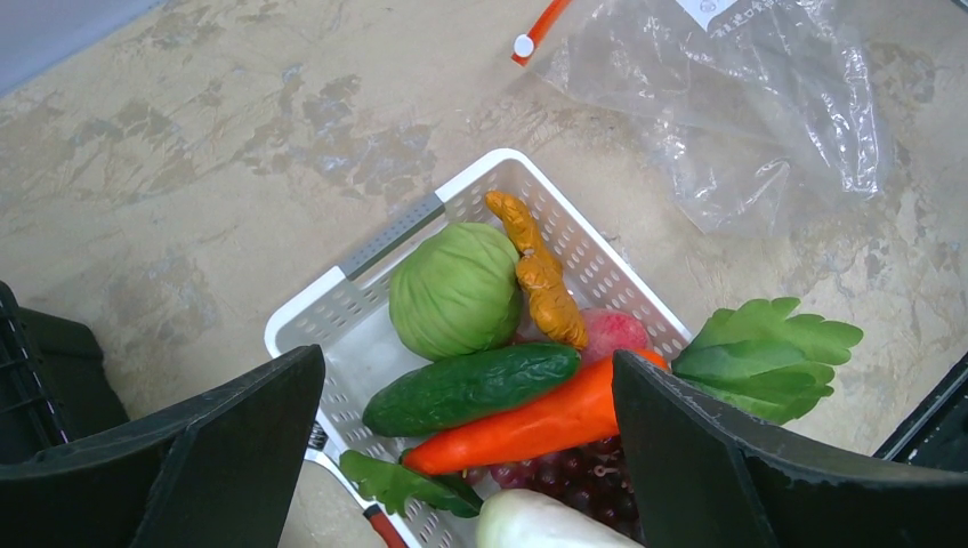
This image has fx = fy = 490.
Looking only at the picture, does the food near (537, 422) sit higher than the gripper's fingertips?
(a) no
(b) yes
(a)

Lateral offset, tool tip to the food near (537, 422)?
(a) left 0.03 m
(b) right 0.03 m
(b)

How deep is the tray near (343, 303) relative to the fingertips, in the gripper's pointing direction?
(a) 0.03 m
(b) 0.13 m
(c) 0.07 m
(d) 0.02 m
(b)

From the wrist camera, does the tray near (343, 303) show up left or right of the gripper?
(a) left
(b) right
(a)

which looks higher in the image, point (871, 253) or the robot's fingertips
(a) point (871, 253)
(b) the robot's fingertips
(a)

